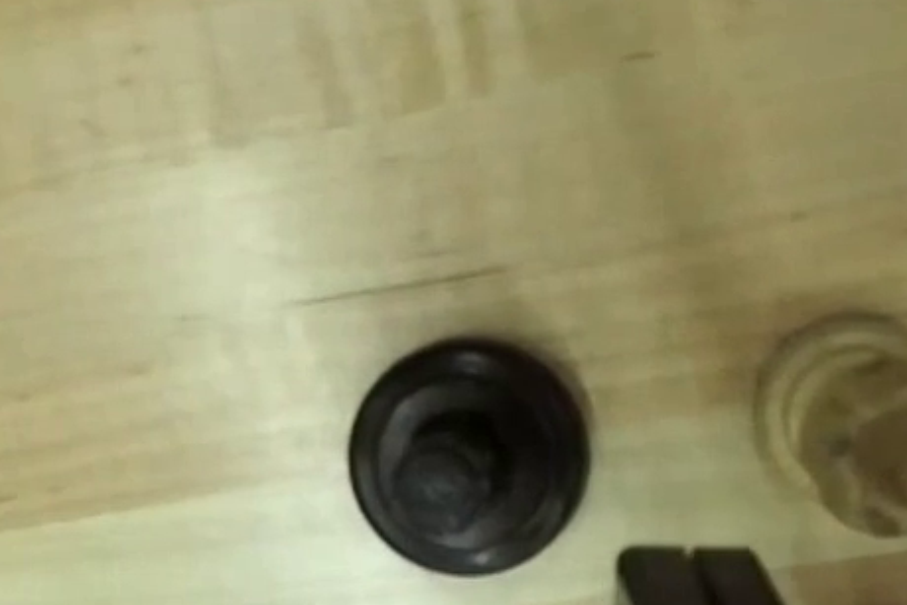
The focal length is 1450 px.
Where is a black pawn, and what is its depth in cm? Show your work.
Pixel: (474, 444)
Endpoints: (349, 457), (588, 457)
Size in the image = 588 - 349 = 239 px
Real size: about 3.5 cm
Distance = focal length * real size / size in the image = 1450 * 3.5 / 239 = 21.2 cm
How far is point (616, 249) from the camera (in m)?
0.217
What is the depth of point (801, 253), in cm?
21.2
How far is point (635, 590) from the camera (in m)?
0.158
